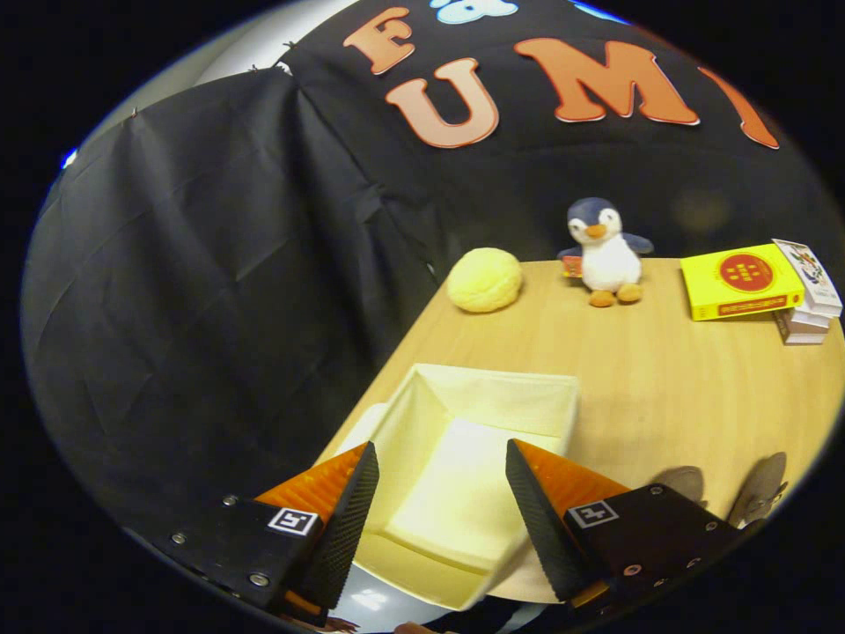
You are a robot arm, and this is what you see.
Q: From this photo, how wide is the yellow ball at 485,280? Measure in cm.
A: 15.7 centimeters
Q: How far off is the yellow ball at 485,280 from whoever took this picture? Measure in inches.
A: 22.4 inches
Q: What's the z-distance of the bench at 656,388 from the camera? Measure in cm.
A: 32.4 centimeters
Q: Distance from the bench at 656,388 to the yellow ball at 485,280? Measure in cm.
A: 39.4 centimeters
